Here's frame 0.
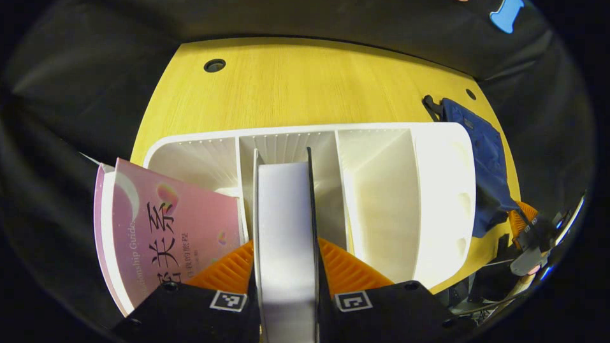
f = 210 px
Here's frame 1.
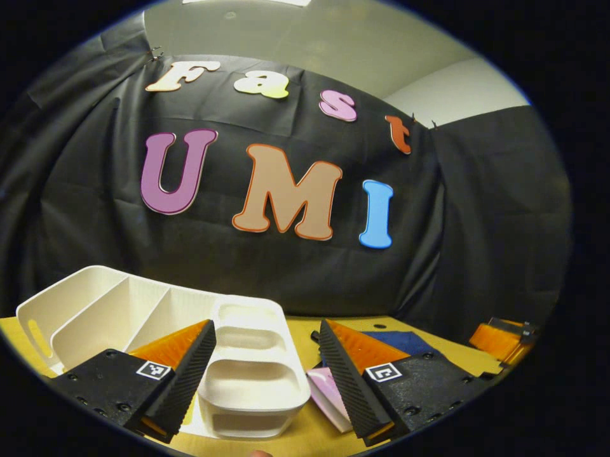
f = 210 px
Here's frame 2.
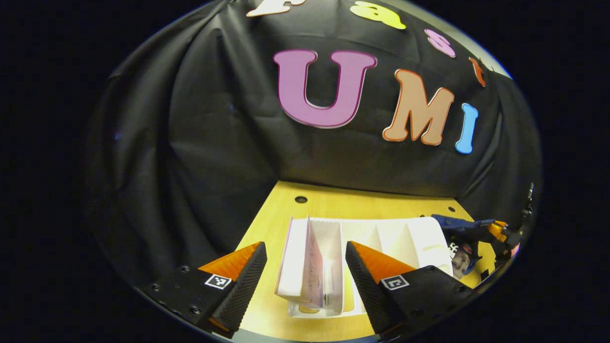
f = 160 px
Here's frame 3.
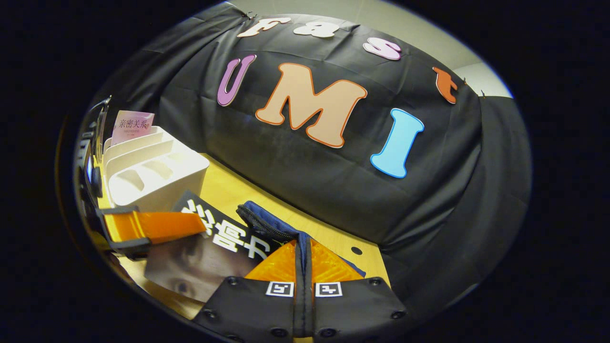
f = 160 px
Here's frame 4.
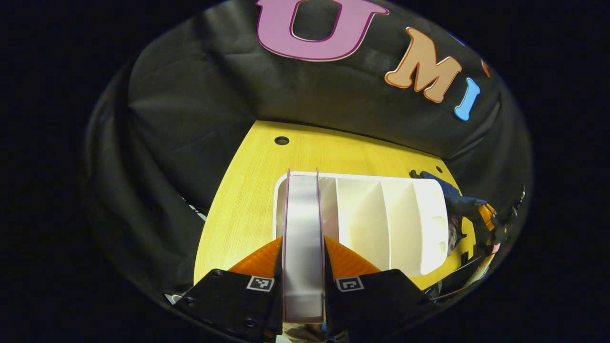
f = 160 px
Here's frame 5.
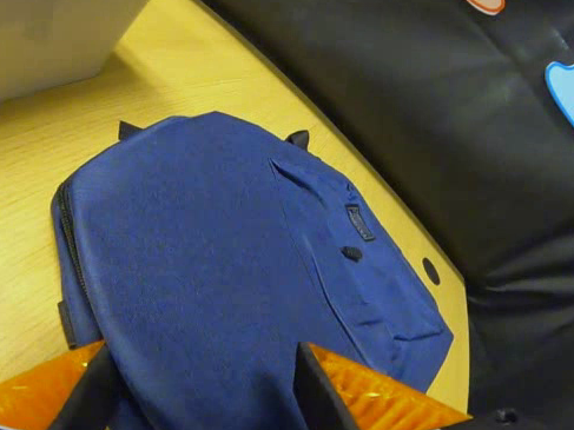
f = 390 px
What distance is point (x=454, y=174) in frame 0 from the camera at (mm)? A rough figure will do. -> 201 millimeters.
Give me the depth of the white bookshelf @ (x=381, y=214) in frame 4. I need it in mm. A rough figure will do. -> 219 millimeters.
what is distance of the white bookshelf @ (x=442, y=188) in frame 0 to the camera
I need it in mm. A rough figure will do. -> 194 millimeters.
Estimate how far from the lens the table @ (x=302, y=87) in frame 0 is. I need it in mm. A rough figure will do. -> 399 millimeters.
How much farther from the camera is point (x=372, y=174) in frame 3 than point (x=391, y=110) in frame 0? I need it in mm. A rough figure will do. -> 157 millimeters.
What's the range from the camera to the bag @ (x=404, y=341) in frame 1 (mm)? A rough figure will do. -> 458 millimeters.
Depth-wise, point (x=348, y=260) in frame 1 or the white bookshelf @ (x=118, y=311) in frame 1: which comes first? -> The white bookshelf @ (x=118, y=311) in frame 1.
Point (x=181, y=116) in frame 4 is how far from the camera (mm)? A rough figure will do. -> 326 millimeters.
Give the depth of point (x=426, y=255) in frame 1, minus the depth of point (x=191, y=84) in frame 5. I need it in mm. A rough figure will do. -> 419 millimeters.
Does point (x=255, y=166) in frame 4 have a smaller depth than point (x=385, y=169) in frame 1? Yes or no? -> Yes.
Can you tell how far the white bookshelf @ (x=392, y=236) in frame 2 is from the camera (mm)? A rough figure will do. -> 308 millimeters.
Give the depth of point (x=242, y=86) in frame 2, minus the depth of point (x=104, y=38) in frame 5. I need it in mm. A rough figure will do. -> 174 millimeters.
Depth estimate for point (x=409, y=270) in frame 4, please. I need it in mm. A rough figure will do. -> 172 millimeters.
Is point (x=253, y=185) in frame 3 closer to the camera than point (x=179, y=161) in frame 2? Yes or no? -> No.
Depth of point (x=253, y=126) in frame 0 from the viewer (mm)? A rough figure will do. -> 349 millimeters.
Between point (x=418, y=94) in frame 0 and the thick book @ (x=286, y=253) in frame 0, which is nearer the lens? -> The thick book @ (x=286, y=253) in frame 0.
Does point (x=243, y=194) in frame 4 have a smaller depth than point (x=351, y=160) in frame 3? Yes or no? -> Yes.
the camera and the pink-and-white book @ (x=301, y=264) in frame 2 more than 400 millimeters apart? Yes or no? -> No.
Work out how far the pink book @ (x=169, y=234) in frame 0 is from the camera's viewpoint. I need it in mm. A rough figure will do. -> 115 millimeters.
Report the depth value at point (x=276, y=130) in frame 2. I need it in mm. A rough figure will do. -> 537 millimeters.
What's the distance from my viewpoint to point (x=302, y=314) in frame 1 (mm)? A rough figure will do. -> 705 millimeters.
